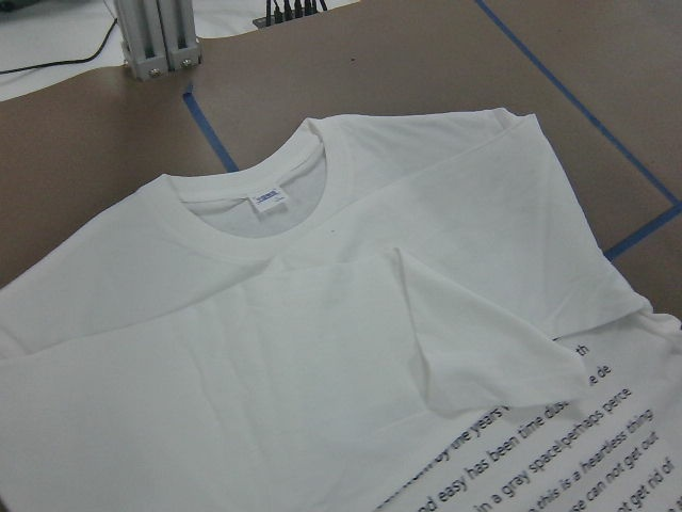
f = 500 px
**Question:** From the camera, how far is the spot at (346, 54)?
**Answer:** 22 inches

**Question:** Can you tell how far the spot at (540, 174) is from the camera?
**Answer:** 20 inches

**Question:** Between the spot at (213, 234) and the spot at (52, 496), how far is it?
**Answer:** 9 inches

